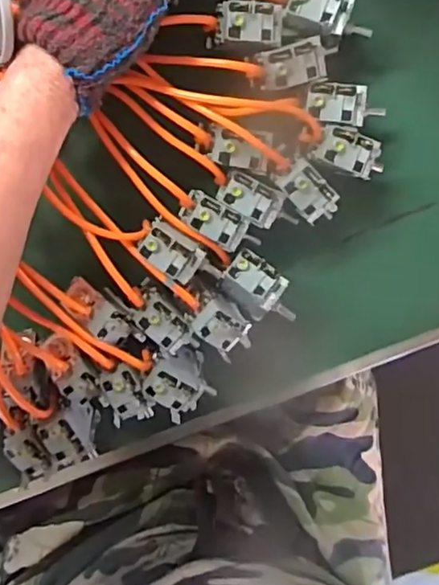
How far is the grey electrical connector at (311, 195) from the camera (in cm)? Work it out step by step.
Edges: (289, 169), (331, 218)
Physical size ≈ 4.0 cm
Size in the image = √((331 − 289)² + (218 − 169)²) = 65 px
Focal length ≈ 570 px
Depth = focal length × physical size ÷ size in the image = 570 × 4.0 ÷ 65 = 35.1 cm
